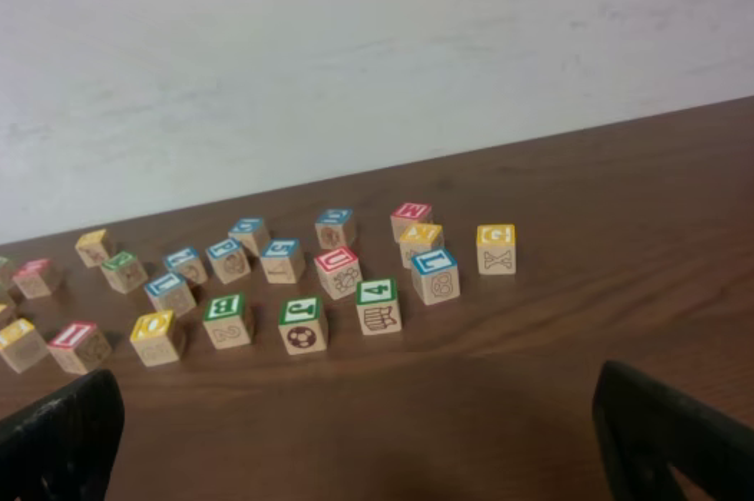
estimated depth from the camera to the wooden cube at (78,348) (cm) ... 37
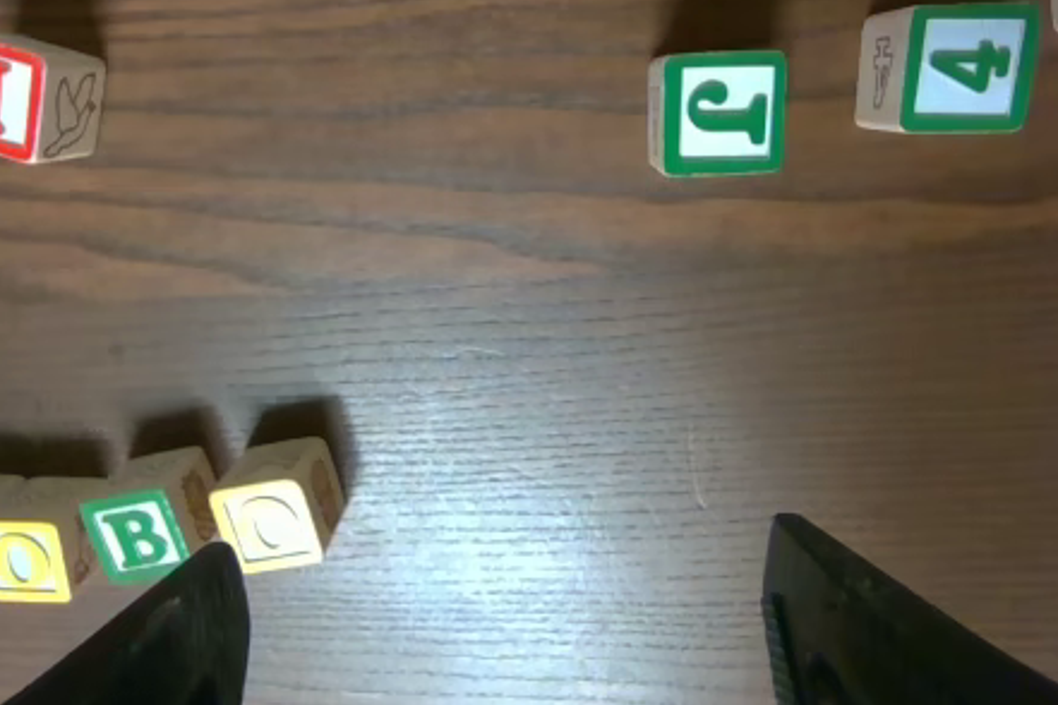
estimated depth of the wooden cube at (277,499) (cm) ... 24
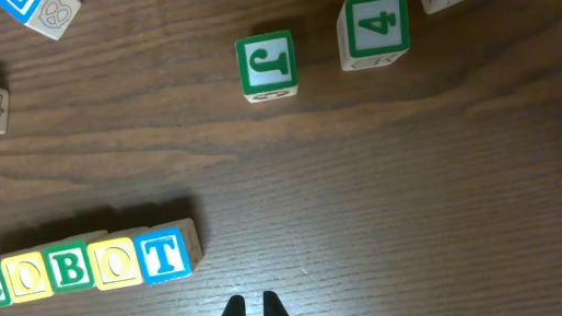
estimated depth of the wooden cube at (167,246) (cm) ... 21
